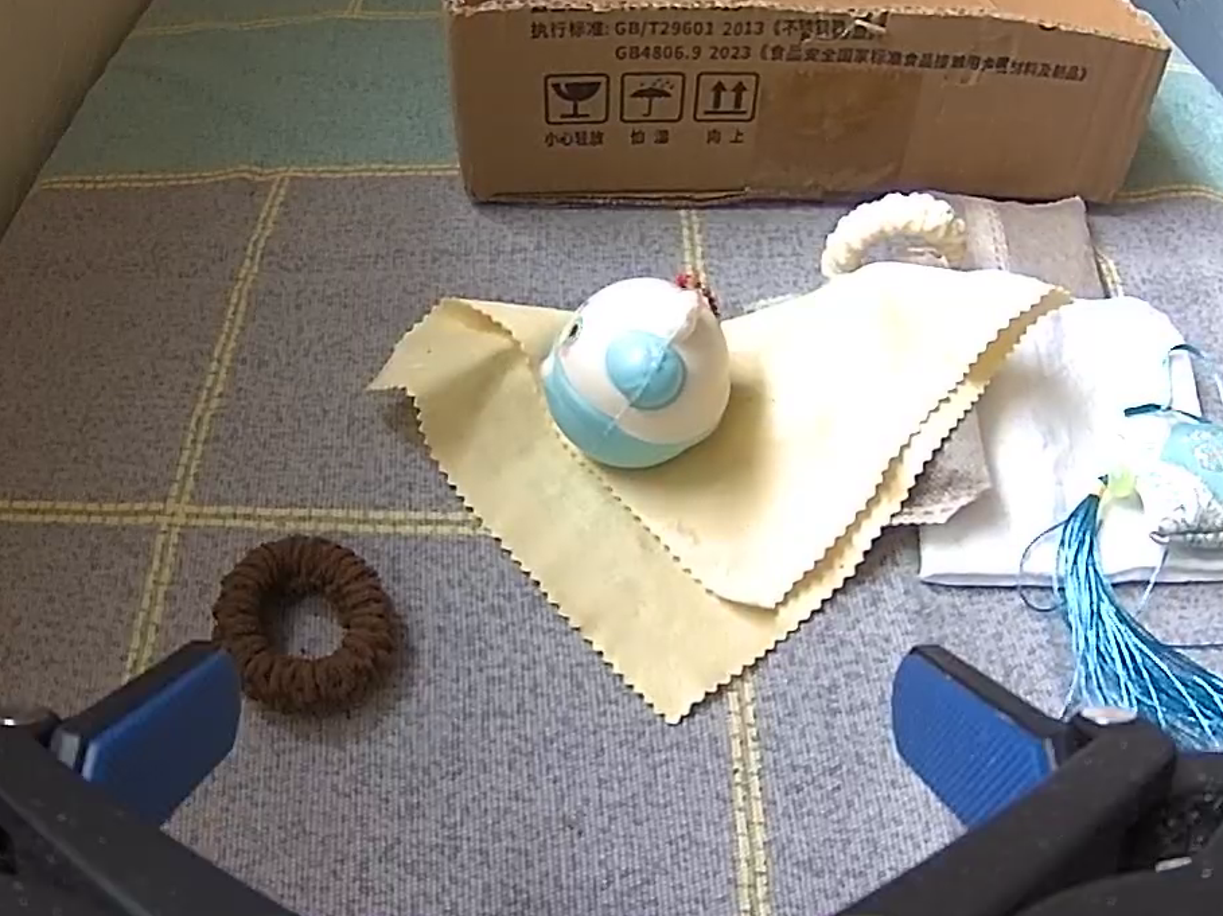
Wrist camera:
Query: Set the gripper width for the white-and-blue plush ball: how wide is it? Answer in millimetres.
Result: Roughly 47 mm
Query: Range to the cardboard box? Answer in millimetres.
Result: Roughly 282 mm
